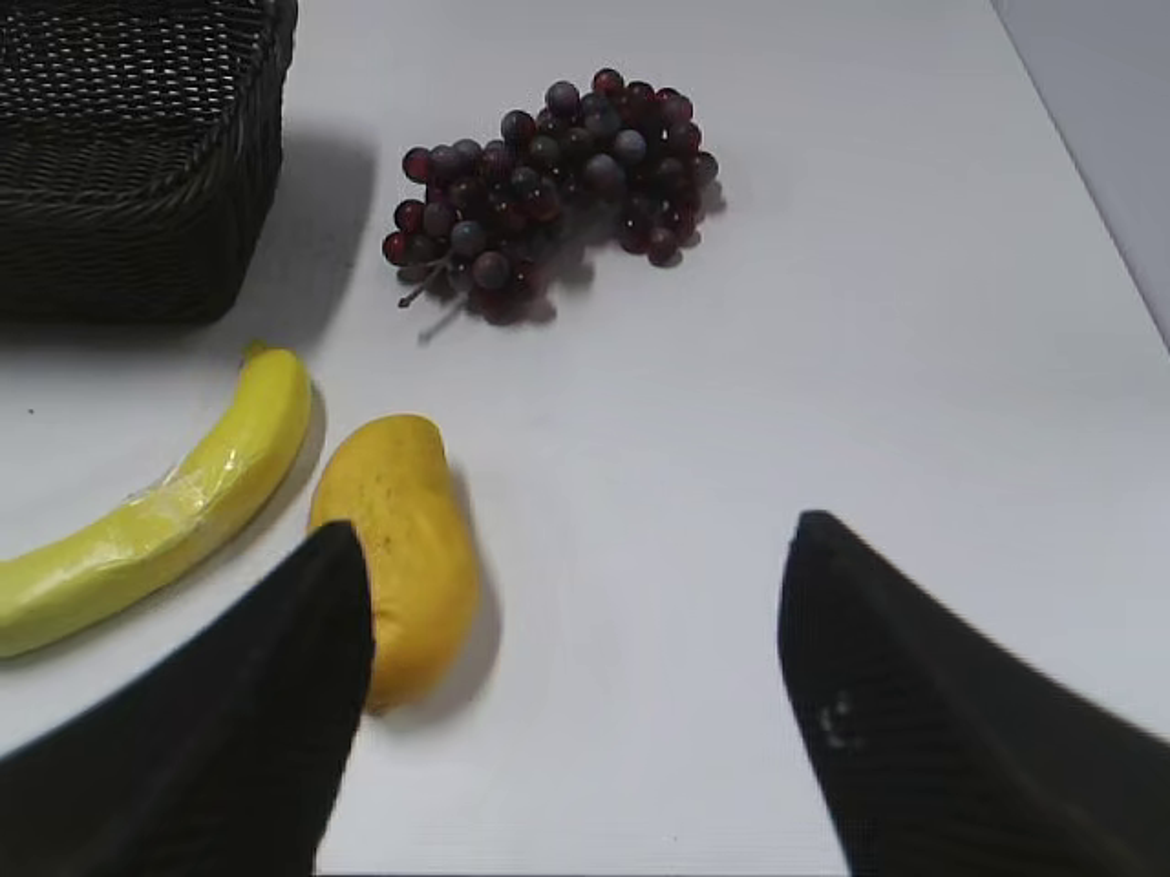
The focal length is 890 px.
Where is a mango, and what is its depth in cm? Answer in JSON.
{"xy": [404, 538], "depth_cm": 30.4}
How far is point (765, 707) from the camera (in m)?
0.314
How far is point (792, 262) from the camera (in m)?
0.444
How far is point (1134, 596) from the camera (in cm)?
33.7
